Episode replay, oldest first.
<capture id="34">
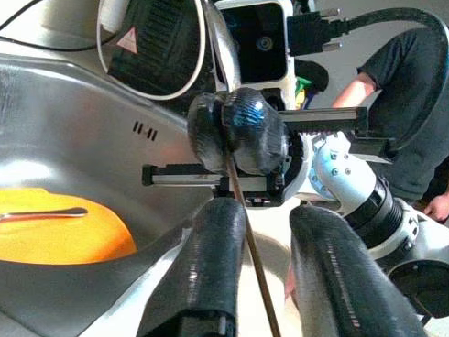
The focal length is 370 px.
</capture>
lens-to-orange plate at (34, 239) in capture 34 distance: 405 millimeters.
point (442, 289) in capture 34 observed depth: 302 millimeters.
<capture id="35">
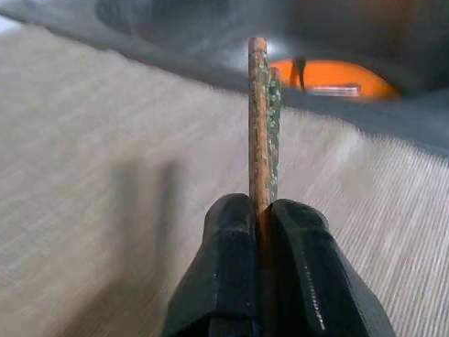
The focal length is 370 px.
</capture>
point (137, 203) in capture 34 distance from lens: 644 millimeters.
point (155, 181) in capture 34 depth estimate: 222 millimeters.
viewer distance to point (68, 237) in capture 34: 437 millimeters.
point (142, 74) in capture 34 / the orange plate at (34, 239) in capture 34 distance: 379 millimeters.
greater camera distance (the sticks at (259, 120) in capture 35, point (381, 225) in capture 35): Point (381, 225) in capture 35.
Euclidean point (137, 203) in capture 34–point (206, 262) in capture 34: 597 millimeters.
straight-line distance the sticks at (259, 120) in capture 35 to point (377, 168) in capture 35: 89 millimeters.
